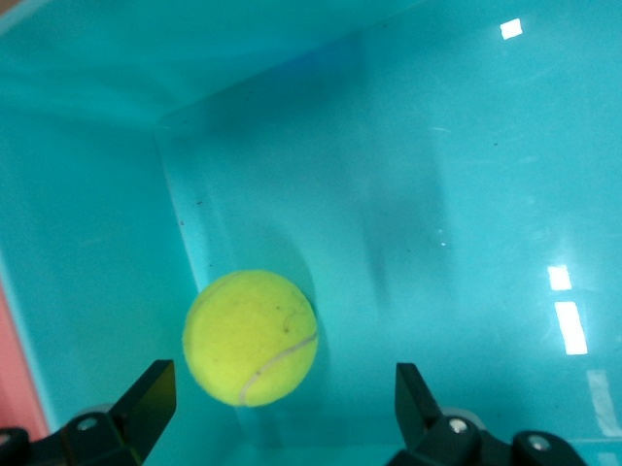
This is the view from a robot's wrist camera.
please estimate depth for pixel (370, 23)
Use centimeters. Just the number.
17.7
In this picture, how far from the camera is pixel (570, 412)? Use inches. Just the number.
6.9
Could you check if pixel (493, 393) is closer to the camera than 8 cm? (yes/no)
no
